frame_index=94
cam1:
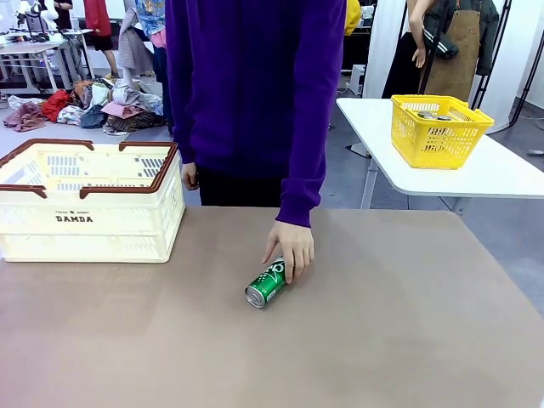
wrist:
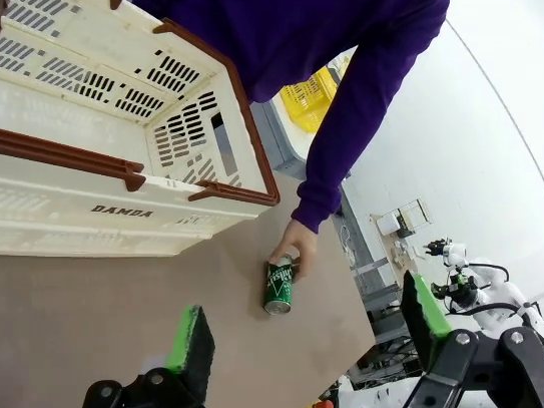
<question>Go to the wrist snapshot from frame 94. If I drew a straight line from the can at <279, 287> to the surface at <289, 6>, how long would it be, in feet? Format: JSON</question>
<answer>{"estimate_ft": 1.8}</answer>
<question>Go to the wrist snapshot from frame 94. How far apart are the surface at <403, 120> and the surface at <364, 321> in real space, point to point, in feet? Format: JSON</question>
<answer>{"estimate_ft": 11.5}</answer>
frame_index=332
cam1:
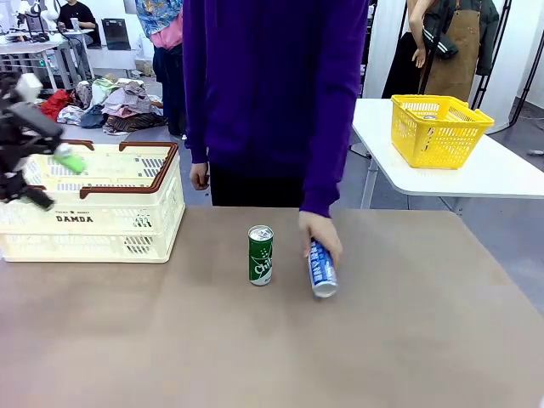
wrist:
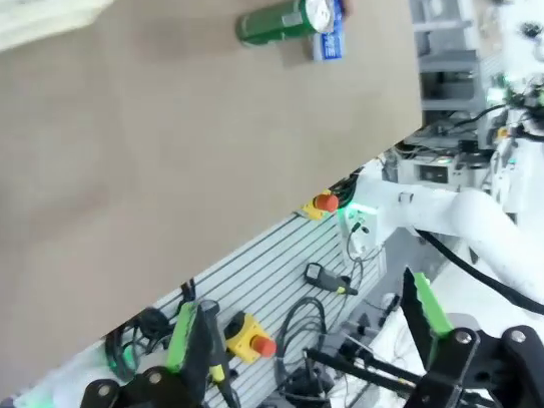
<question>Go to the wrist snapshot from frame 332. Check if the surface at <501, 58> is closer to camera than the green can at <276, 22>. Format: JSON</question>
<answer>{"estimate": false}</answer>
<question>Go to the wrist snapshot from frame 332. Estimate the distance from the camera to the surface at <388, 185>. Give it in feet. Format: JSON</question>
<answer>{"estimate_ft": 3.0}</answer>
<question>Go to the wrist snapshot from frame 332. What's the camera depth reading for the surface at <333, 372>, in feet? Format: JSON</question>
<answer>{"estimate_ft": 2.9}</answer>
